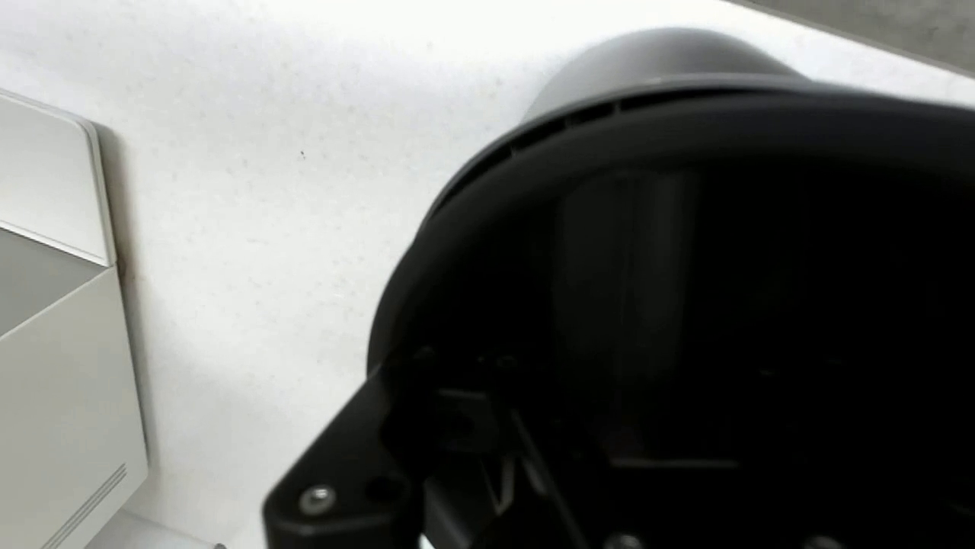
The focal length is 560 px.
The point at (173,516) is zero inches above the countertop.
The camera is eleven inches above the countertop.
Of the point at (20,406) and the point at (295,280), the point at (295,280) is lower.
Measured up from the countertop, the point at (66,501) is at three inches.
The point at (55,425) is three inches above the countertop.
